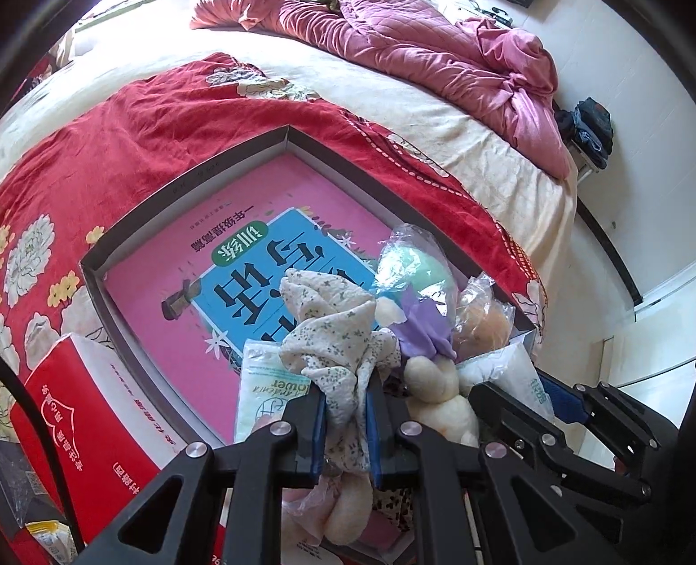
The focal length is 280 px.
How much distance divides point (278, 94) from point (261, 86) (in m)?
0.04

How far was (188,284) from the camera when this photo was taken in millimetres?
174

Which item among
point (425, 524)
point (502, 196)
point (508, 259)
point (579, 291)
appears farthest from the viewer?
point (579, 291)

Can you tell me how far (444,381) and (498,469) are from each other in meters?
0.07

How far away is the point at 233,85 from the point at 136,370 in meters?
0.39

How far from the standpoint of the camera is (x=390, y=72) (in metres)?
0.46

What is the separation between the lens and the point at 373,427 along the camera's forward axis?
78 mm

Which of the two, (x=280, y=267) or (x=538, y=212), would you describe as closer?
(x=280, y=267)

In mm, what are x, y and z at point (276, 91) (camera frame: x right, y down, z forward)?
(-104, -285, 328)

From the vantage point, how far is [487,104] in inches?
17.14

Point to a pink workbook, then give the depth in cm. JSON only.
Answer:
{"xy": [185, 241], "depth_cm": 18.6}

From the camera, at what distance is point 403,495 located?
118mm

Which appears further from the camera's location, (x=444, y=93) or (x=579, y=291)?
(x=579, y=291)

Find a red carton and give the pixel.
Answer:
(72, 421)

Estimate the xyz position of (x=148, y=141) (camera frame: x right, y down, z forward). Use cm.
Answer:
(-23.3, -17.3, 23.2)

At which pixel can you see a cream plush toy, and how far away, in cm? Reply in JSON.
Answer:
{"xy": [436, 386], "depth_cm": 11.9}

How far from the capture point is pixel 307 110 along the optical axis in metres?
0.28

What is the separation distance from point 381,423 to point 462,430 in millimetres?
61

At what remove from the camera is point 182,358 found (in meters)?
0.15

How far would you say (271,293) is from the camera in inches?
7.39
